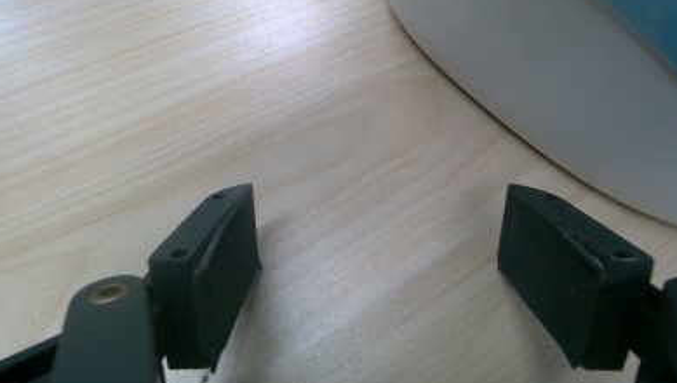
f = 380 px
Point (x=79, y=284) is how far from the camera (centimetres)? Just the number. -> 10.7
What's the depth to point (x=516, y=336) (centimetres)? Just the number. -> 9.9
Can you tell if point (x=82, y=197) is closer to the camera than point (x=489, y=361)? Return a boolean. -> false
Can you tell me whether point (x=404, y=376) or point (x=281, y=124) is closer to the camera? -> point (x=404, y=376)
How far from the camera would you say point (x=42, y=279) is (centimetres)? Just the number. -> 10.7
